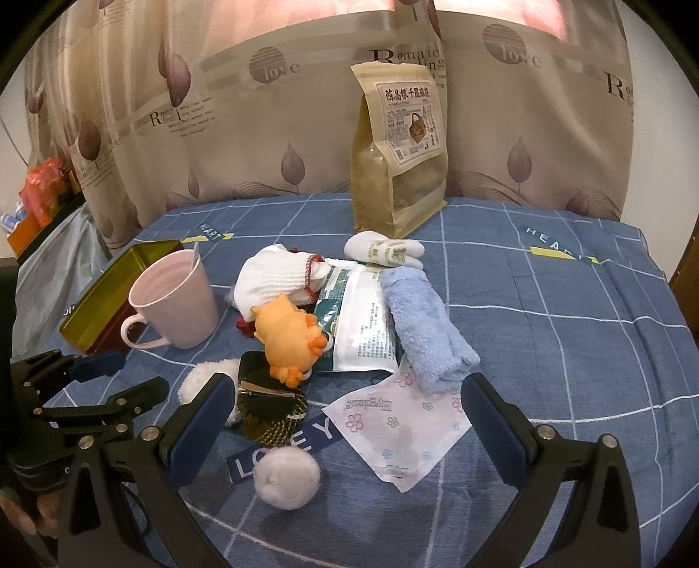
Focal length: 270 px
If the picture were mirrored top-to-bottom, would the orange plush toy then sit nearer the bottom edge than the white knitted sock at (372, 247)?
no
If a loop walks image rows from top to bottom, which of the white pom-pom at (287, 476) or the white knitted sock at (372, 247) does it hit last?
the white pom-pom
